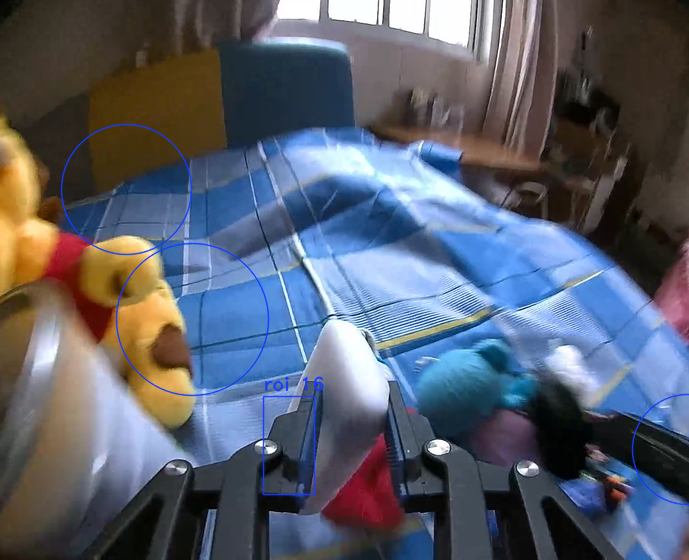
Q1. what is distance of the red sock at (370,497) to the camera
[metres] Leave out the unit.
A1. 0.121

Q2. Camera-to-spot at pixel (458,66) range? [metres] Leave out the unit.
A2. 1.080

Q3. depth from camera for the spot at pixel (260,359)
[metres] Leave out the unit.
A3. 0.255

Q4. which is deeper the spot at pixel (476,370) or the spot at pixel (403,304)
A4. spot at pixel (403,304)

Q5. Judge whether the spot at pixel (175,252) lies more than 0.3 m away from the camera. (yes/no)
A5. Yes

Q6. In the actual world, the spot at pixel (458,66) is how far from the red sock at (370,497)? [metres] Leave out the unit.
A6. 1.587

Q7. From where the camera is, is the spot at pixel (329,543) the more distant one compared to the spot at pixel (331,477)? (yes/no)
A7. Yes

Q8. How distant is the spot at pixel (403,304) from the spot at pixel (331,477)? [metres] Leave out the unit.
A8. 0.230

